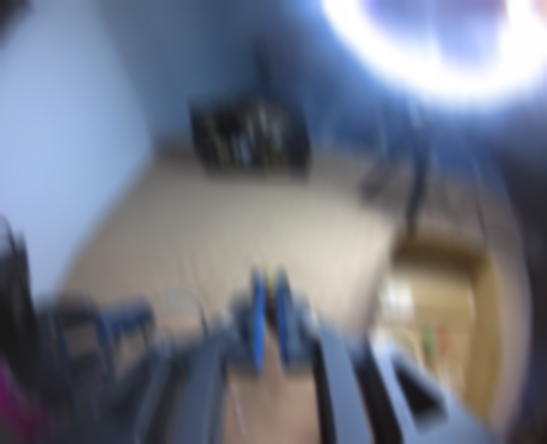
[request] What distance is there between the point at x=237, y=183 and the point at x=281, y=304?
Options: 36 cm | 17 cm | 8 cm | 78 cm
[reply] 36 cm
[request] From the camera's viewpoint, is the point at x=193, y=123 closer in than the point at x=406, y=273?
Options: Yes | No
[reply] No
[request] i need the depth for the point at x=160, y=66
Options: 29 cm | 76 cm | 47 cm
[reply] 47 cm
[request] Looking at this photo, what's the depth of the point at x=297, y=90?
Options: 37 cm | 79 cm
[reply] 79 cm
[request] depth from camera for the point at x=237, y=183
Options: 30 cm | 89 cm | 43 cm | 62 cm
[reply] 43 cm
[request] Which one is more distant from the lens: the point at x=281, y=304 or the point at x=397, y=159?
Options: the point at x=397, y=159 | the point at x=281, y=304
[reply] the point at x=397, y=159
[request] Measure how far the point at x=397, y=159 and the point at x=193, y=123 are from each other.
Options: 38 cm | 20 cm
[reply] 38 cm
